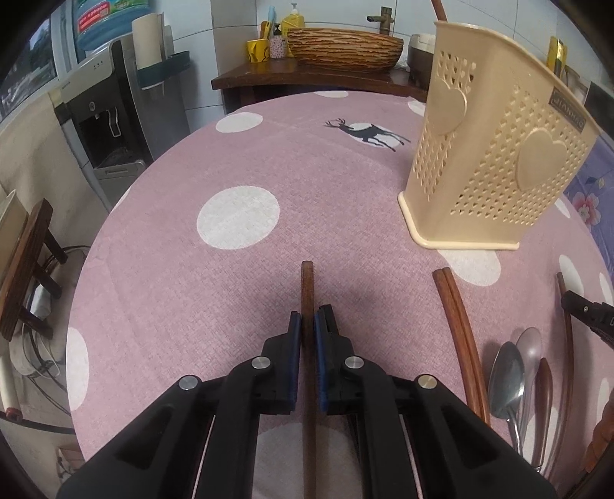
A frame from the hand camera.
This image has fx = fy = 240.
Along the camera's viewing axis, the spot at (279,229) is 17.1 cm out.
The camera's distance to the spot at (333,272) comes out to 15.1 cm.
From the viewpoint, the spot at (201,98) is farther than the spot at (414,131) by approximately 34.8 cm.
